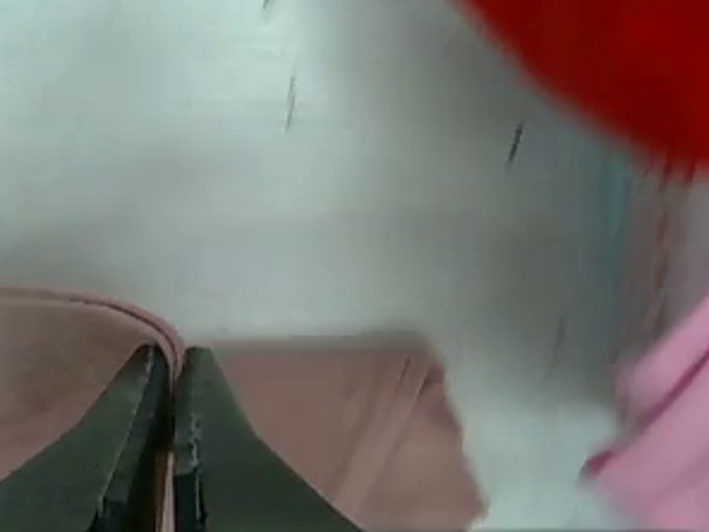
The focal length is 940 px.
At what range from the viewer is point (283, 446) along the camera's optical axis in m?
0.264

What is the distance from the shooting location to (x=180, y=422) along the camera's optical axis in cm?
11.0

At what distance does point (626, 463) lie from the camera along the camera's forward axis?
6.17 inches

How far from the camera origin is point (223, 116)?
24.6 cm

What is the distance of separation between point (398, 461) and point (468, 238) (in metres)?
0.066

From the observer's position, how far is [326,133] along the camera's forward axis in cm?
25.4

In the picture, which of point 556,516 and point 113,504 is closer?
point 113,504

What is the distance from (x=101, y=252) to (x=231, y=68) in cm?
6.0

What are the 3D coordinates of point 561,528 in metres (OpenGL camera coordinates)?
(0.062, -0.080, -0.297)

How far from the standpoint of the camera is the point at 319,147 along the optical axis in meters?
0.254

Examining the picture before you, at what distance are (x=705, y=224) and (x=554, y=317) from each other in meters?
0.122

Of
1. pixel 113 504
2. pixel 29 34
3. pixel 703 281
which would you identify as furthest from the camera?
pixel 29 34

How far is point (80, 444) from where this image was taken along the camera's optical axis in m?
0.098

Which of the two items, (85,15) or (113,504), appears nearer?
(113,504)

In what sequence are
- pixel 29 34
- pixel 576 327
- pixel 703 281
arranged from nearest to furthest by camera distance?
pixel 703 281 → pixel 29 34 → pixel 576 327

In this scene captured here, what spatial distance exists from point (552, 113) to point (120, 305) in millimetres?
129

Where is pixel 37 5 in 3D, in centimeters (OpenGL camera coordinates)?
(-8.0, 6.6, -22.8)

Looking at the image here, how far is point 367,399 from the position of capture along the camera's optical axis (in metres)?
0.267

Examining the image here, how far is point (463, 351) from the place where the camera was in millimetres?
277

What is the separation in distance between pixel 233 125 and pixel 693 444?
14.1 centimetres

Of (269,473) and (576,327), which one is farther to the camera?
(576,327)

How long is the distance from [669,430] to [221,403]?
7.5cm

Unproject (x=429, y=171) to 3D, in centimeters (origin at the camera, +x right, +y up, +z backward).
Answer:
(2.0, 2.6, -26.3)
